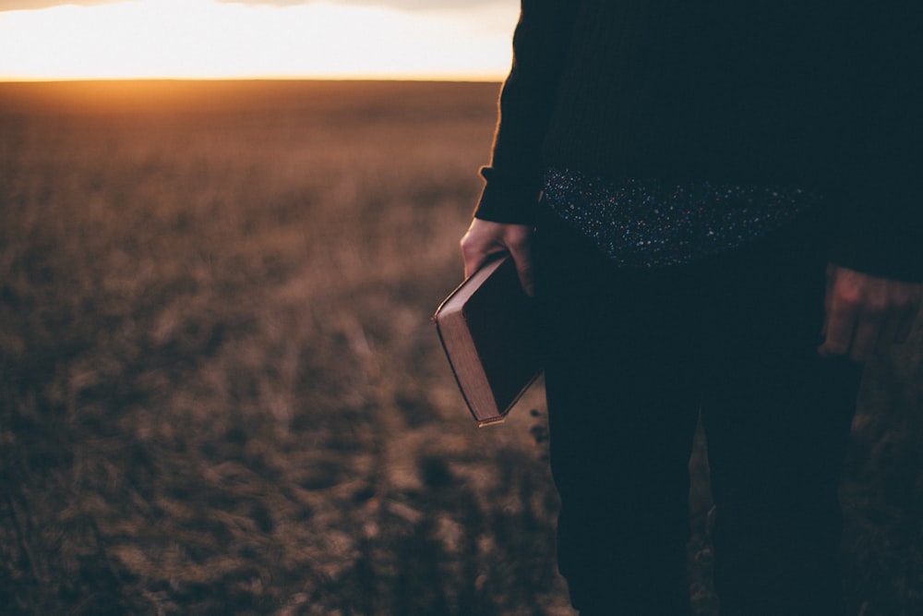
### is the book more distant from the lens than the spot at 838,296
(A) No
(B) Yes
(B)

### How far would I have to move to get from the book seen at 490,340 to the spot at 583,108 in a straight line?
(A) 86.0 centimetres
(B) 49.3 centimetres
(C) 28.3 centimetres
(C)

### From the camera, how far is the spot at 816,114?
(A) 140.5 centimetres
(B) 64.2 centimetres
(B)

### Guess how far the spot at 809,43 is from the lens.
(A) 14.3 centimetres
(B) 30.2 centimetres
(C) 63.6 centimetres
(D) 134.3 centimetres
(C)

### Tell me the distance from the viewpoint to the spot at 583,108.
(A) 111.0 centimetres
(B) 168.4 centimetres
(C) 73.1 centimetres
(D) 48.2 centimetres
(C)

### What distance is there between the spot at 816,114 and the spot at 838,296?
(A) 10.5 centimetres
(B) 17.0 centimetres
(B)

